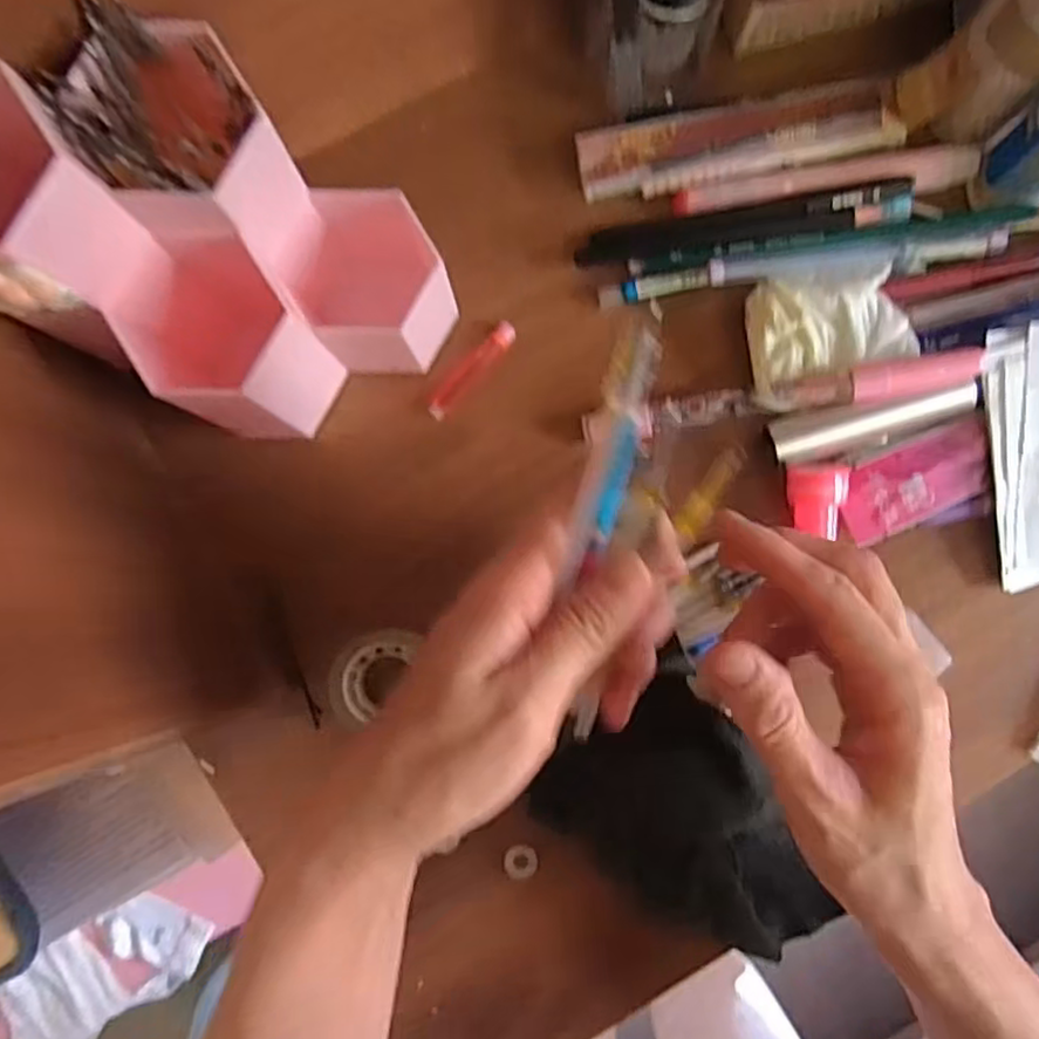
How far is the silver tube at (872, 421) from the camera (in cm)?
34.1
